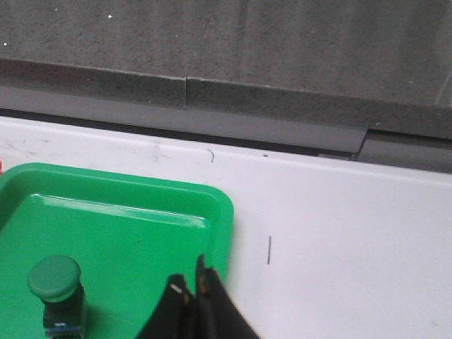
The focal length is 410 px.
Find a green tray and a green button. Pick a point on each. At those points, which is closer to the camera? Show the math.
Green tray: pixel (133, 231), depth ≈ 43.8 cm
Green button: pixel (55, 277), depth ≈ 30.3 cm
Depths: 30.3 < 43.8
Closer to the camera: green button
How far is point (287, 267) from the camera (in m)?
0.414
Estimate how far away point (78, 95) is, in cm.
53.9
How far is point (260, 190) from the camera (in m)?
0.494
